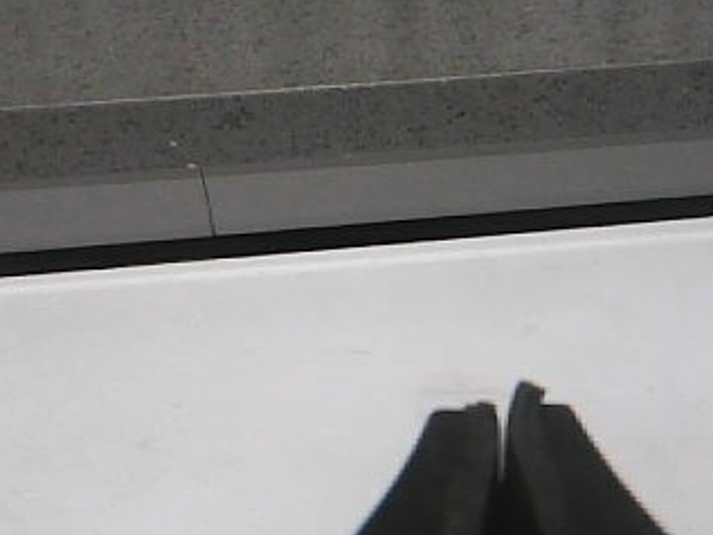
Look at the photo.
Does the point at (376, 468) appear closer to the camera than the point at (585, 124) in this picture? Yes
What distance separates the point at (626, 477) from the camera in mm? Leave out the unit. 434
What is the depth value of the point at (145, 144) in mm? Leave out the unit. 561
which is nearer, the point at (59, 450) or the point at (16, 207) point at (59, 450)
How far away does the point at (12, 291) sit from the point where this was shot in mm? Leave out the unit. 596
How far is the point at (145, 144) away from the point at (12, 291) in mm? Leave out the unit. 107
